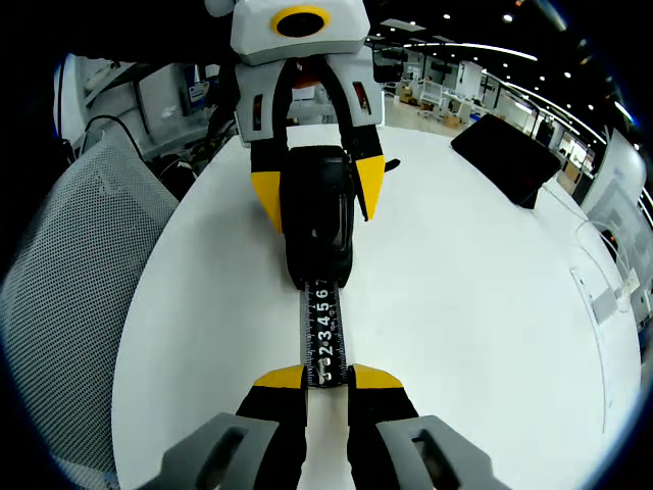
* **distance camera to the case at [318, 214]:** 4.9 inches
* **depth reading for the blade at [323, 335]:** 5.0 inches
* **straight-line distance the case at [318, 214] to pixel [438, 189]:** 8.6 inches
